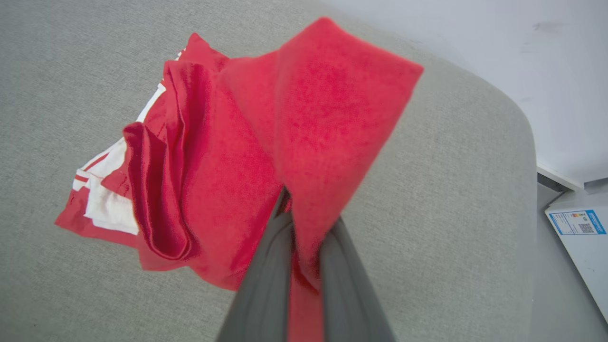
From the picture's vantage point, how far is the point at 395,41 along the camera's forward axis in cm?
31.9

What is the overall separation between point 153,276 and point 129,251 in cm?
2.8

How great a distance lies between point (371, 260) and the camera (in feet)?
0.684

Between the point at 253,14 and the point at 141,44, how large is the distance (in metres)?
0.130

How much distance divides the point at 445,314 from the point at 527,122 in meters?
0.304

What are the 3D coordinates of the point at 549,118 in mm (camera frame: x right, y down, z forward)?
(575, -116, 506)

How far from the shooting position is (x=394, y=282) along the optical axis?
207mm

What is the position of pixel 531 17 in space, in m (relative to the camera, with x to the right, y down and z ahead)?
(0.391, -0.258, 0.367)

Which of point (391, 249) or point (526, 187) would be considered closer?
point (391, 249)

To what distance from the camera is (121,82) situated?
8.44 inches

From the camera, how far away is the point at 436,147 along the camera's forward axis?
0.260 metres

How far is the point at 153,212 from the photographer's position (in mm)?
126

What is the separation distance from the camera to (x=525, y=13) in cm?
36.5

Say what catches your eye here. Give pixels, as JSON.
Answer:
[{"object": "blue label", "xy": [576, 222]}, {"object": "white box", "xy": [584, 251]}]

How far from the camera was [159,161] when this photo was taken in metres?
0.130

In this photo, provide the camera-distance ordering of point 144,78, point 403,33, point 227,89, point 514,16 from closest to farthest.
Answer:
point 227,89 → point 144,78 → point 514,16 → point 403,33

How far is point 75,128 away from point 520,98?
76.1 centimetres

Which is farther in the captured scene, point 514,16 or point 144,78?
point 514,16
